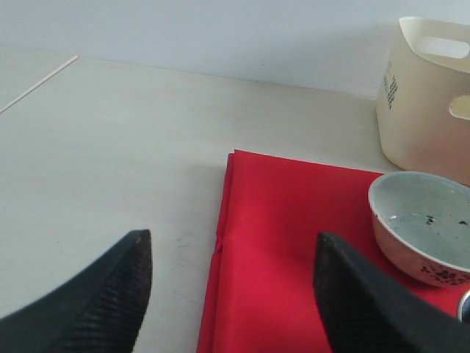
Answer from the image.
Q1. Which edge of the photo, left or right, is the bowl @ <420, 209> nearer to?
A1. Right.

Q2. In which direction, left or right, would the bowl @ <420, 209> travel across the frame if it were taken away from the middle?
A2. Right.

